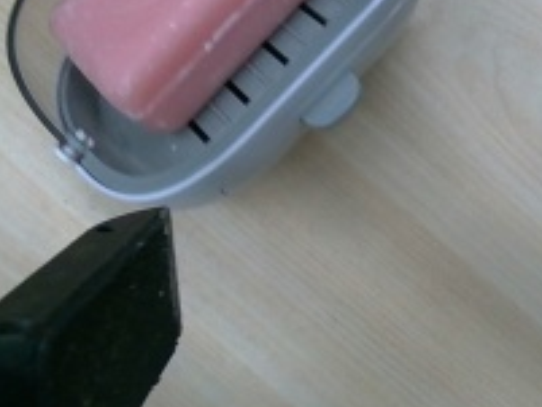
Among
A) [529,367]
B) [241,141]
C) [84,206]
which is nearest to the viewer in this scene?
[241,141]

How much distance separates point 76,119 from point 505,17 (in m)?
0.152

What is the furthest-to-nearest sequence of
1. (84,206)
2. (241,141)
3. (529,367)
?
(84,206) > (529,367) > (241,141)

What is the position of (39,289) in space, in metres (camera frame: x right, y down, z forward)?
(-0.027, 0.010, 0.076)

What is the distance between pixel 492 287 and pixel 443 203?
3.5cm

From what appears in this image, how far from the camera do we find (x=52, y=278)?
3.08 inches

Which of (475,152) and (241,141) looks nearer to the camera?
(241,141)

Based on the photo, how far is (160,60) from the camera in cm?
16.6

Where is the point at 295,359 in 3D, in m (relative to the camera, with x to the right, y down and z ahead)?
(0.010, 0.057, 0.216)

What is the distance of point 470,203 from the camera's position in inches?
8.13

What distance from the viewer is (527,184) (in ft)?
0.666

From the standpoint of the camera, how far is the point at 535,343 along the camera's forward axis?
0.200 metres

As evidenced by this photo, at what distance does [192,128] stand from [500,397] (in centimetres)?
14.2

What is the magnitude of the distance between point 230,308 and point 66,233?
0.221 ft

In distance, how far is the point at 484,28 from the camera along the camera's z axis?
208 millimetres

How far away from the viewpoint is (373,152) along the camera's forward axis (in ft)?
0.701

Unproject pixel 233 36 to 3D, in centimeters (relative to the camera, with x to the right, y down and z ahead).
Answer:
(-1.0, -4.7, 17.0)

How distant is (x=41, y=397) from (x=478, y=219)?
0.172 meters

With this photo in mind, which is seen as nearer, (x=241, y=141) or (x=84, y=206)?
(x=241, y=141)

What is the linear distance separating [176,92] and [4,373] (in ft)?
0.380

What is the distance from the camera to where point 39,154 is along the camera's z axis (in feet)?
0.773

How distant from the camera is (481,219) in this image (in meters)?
0.206

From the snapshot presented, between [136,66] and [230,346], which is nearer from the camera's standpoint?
[136,66]
